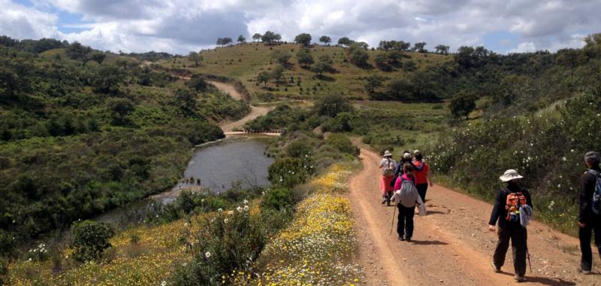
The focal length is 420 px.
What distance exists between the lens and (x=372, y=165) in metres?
28.2

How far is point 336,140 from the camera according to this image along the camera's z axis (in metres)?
38.2

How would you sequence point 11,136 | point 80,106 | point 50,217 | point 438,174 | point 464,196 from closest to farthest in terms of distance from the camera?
point 464,196
point 438,174
point 50,217
point 11,136
point 80,106

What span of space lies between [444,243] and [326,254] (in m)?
2.97

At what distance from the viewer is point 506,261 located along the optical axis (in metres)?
8.30

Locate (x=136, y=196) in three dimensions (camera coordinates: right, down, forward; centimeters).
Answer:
(-1329, 435, 3403)

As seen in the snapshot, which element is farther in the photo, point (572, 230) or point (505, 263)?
point (572, 230)

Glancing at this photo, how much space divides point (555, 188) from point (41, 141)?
164 ft

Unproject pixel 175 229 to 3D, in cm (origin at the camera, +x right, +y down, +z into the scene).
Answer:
(-509, 350, 1709)

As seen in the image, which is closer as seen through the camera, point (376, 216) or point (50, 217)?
point (376, 216)

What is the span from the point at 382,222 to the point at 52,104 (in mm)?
63382

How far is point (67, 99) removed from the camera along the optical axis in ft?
214

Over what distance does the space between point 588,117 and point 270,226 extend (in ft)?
36.0

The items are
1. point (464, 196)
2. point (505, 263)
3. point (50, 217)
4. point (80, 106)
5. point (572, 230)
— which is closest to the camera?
point (505, 263)

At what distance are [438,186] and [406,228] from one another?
10.5 meters

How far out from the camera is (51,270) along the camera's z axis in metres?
13.1

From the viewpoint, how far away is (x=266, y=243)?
8.86m

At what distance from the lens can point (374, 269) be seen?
8156mm

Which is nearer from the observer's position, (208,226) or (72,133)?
(208,226)

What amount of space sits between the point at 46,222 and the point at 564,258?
28778mm

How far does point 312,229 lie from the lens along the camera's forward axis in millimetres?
10344

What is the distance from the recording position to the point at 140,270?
10562 mm

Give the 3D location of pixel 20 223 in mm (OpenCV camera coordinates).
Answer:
(-17125, 4896, 25719)
